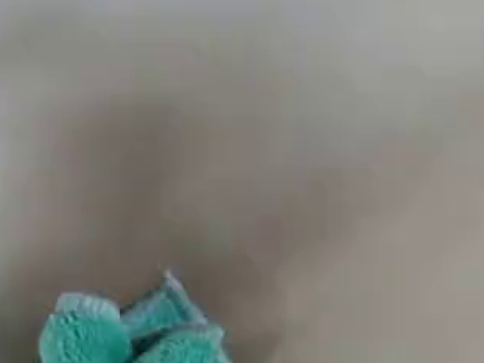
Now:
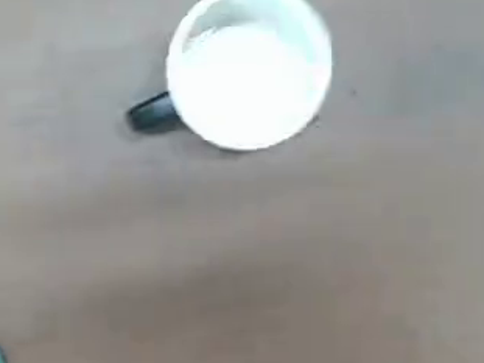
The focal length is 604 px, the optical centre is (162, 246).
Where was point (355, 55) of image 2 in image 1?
out of view
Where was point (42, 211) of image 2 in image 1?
out of view
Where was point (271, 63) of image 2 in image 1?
out of view
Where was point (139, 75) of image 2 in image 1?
out of view
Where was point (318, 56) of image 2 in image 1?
out of view
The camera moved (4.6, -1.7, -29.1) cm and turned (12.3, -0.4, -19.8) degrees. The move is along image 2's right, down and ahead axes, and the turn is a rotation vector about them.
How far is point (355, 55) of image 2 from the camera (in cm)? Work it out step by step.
Same point in image 1: out of view, so can't triangulate
Estimated depth ~ 43.6 cm
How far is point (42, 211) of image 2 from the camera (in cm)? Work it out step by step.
Same point in image 1: out of view, so can't triangulate
Estimated depth ~ 45.3 cm
